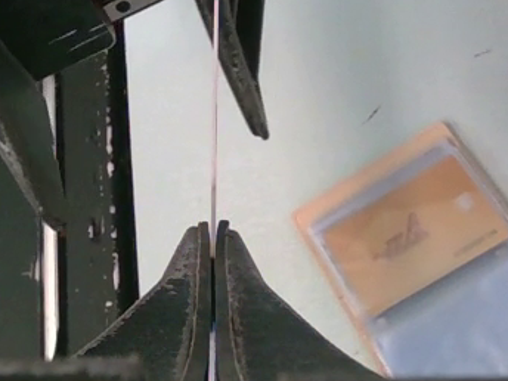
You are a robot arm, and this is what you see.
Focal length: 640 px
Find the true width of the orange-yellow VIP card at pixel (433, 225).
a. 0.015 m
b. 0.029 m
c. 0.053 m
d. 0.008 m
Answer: c
